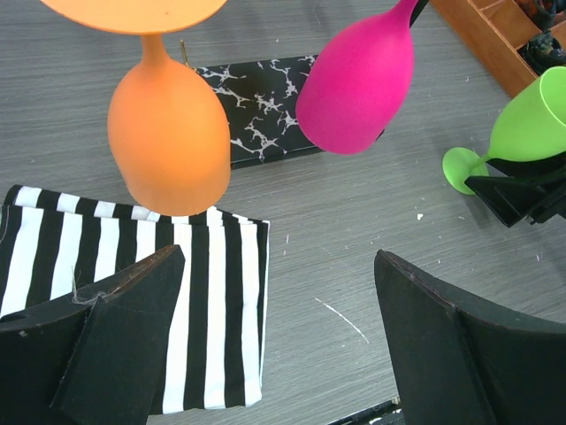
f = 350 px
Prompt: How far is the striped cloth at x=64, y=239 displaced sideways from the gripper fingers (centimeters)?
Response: Left 22.1 cm.

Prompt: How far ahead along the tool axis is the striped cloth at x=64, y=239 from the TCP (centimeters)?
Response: ~11.9 cm.

